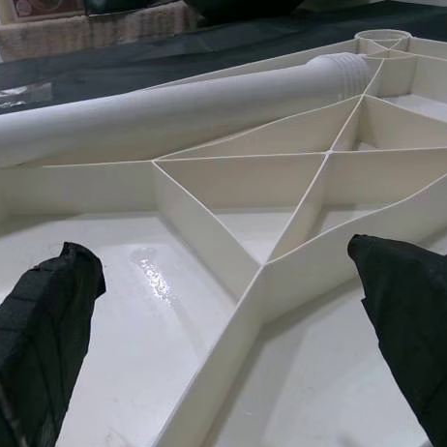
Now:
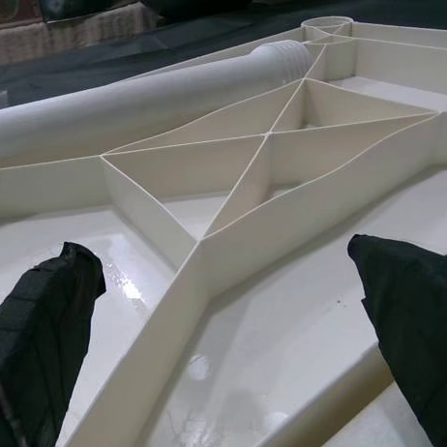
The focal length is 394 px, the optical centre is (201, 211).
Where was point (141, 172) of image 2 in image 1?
[192, 181]
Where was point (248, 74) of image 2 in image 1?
[303, 85]
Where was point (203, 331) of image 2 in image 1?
[256, 359]
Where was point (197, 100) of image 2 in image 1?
[250, 109]
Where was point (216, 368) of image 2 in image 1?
[271, 402]
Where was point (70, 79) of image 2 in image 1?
[113, 76]
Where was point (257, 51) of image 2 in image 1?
[314, 63]
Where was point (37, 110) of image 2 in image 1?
[90, 109]
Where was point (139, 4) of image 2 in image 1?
[181, 2]
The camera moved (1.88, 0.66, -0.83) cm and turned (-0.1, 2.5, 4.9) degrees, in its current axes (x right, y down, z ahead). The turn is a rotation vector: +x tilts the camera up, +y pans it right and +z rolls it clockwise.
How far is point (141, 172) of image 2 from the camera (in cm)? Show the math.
Match in image 1: (192, 181)
Lens distortion: small
Without the rotation = (192, 181) rotated by (0.1, -2.5, -4.9) degrees = (172, 182)
Parallax in x = 172 − 141 = 31 px
Pixels from centre = 172 − 201 = -29 px
Depth = (focal length × move right − pixels from centre × move ahead) ÷ parallax = (394 × 1.88 − (-29) × (-0.83)) ÷ 31 = (740.72 − 24.07) ÷ 31 = 716.65 ÷ 31 = 23.1 cm
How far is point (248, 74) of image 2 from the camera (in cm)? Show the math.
Match in image 1: (303, 85)
Lens distortion: small
Without the rotation = (303, 85) rotated by (0.1, -2.5, -4.9) degrees = (274, 78)
Parallax in x = 274 − 248 = 26 px
Pixels from centre = 274 − 201 = 73 px
Depth = (focal length × move right − pixels from centre × move ahead) ÷ parallax = (394 × 1.88 − 73 × (-0.83)) ÷ 26 = (740.72 − (-60.59)) ÷ 26 = 801.31 ÷ 26 = 30.8 cm
